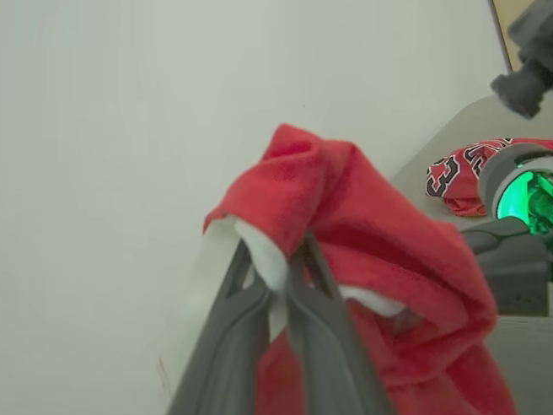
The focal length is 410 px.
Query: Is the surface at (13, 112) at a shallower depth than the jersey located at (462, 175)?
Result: Yep
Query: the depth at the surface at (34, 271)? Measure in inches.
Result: 19.9
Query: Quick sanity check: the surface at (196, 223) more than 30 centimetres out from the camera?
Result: Yep
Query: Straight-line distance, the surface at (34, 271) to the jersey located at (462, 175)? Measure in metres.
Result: 0.570
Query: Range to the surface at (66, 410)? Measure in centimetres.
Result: 52.2
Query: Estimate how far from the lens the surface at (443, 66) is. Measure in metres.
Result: 1.204
